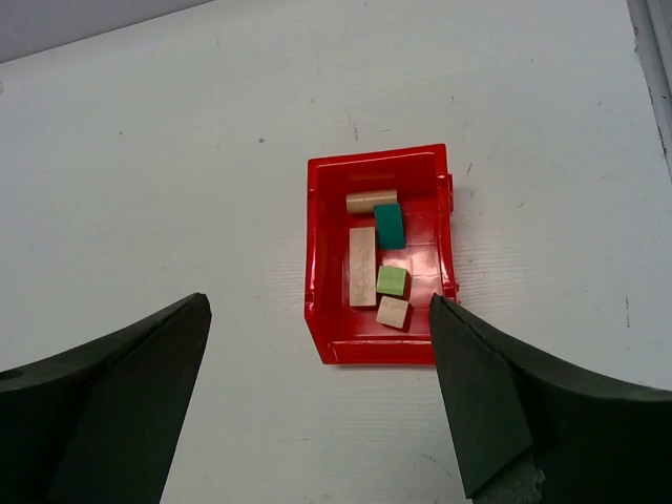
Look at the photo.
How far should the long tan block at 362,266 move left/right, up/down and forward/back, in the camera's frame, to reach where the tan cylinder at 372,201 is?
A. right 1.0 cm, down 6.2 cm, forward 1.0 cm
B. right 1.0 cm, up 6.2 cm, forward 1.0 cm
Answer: B. right 1.0 cm, up 6.2 cm, forward 1.0 cm
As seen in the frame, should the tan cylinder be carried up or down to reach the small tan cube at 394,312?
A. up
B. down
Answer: B. down
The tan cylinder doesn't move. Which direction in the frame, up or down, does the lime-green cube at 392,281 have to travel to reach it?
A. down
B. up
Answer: B. up
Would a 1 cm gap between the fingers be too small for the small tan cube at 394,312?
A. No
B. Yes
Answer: B. Yes
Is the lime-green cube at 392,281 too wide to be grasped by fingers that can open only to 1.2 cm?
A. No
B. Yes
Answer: B. Yes
